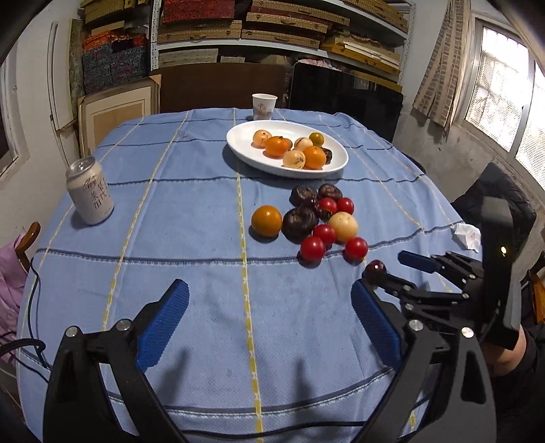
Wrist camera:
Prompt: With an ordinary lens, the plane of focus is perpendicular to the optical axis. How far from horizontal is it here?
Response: 45°

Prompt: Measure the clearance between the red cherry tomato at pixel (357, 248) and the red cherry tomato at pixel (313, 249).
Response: 3cm

